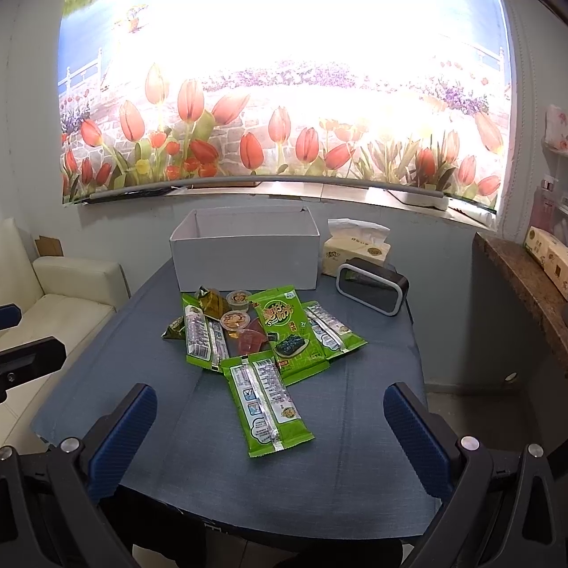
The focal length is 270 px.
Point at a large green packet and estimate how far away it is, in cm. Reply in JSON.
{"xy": [271, 422], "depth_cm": 30.7}
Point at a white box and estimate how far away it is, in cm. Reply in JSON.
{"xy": [229, 247], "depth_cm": 49.8}
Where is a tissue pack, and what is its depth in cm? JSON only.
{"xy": [360, 239], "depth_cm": 54.6}
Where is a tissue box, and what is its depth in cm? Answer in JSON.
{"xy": [340, 249], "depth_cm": 54.6}
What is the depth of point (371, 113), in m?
0.512
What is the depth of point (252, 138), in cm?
60.5
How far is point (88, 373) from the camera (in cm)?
37.8
